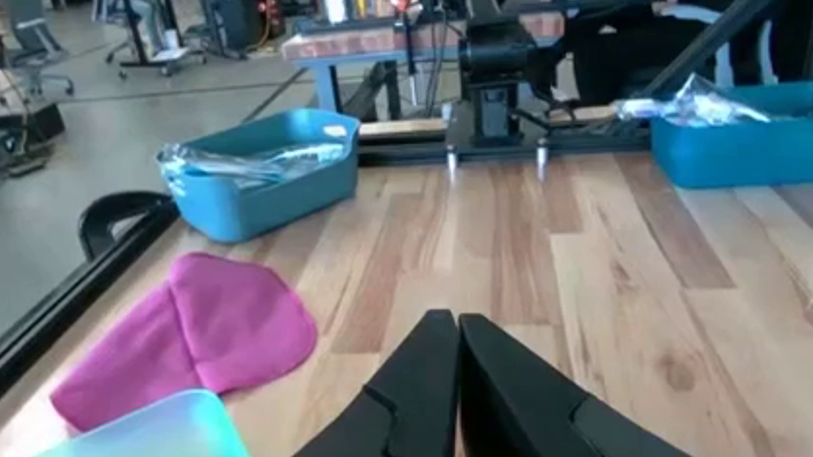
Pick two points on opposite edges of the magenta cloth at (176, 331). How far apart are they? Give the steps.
Real span ≈ 16.4 cm
Endpoints: (88, 355), (298, 299)
Span in the image = √((298 − 88)² + (355 − 299)²) = 217 px
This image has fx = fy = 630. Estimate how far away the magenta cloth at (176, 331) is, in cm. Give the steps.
Distance from the camera = focal length × real span ÷ span in the image = 630 × 16.4 ÷ 217 = 47.6 cm
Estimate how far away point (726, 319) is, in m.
0.44
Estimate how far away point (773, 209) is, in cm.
57.9
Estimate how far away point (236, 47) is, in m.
5.68
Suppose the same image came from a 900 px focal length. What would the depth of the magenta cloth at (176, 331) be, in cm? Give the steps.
Distance from the camera = focal length × real span ÷ span in the image = 900 × 16.4 ÷ 217 = 68.0 cm
